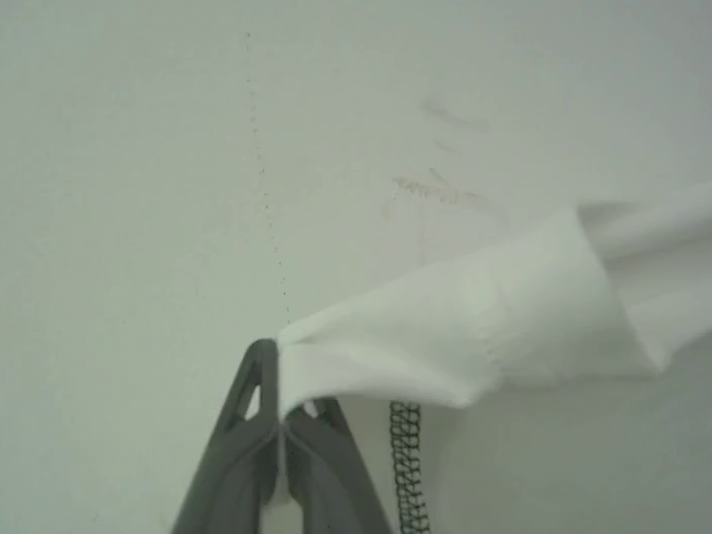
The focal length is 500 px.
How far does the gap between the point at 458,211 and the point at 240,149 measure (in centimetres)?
7.0

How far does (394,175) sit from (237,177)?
4.8 cm

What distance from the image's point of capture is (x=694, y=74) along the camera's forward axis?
17.1 cm

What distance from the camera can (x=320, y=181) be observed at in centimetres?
15.3

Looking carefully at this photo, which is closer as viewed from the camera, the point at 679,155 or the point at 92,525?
the point at 92,525

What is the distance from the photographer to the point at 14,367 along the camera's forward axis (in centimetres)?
14.3

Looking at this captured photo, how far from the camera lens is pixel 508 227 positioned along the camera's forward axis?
0.16 metres

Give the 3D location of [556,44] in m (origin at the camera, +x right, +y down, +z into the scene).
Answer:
(0.061, -0.069, 0.162)

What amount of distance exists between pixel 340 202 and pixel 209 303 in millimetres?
51

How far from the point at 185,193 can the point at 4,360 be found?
7.7 centimetres

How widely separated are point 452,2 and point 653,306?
108 mm

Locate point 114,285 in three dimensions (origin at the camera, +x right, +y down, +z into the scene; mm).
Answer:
(-74, 6, 146)

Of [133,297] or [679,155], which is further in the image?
[679,155]

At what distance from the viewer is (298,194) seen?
15.2 centimetres

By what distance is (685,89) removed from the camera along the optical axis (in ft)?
0.56

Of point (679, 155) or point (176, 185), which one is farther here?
point (679, 155)

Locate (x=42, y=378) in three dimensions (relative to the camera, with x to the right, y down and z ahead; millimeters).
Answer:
(-98, 35, 144)

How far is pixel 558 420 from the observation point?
153 mm

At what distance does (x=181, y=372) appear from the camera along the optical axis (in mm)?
151

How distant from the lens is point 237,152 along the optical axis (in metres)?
0.15

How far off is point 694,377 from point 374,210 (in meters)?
0.11
